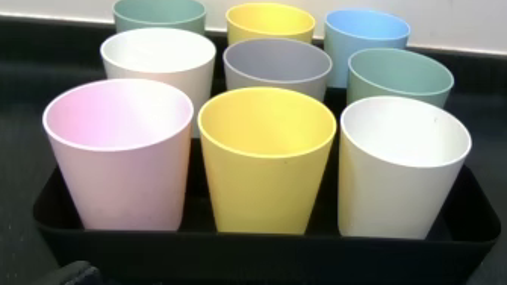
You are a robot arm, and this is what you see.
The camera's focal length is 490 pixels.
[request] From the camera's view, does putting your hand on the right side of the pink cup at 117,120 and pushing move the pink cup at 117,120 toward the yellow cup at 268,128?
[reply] no
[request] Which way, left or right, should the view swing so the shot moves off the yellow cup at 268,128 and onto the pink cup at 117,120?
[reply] left
